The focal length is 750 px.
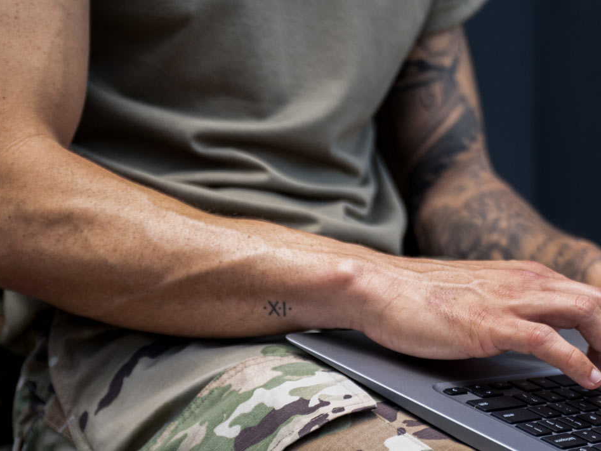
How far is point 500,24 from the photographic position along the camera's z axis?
167cm

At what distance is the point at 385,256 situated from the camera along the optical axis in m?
0.65

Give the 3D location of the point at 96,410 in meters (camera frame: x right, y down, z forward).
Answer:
(-0.17, 0.16, 0.69)

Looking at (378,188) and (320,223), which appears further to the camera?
(378,188)

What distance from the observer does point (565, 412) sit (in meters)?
0.50

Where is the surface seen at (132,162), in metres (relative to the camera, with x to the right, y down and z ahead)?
(-0.17, -0.07, 0.84)

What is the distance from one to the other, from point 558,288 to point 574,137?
1109 millimetres

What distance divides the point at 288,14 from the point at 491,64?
92 cm

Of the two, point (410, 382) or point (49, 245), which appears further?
point (49, 245)

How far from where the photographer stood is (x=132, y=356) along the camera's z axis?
2.29 ft

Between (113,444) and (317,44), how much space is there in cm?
51

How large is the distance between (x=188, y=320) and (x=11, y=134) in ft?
0.69

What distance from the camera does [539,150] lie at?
1705mm

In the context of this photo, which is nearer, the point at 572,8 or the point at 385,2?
the point at 385,2

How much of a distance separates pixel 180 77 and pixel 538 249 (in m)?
0.53

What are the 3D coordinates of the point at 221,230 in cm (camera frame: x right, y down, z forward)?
(-7, 0, 65)

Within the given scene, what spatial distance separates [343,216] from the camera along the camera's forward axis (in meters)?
0.88

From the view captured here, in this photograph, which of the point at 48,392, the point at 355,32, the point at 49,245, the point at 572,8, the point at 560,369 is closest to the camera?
the point at 560,369

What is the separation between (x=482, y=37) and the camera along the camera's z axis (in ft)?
5.45

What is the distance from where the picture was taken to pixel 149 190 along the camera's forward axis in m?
0.68

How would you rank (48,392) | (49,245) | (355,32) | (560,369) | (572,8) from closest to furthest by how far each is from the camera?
(560,369)
(49,245)
(48,392)
(355,32)
(572,8)

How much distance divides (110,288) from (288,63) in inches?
14.3

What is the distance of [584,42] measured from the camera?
4.98 ft
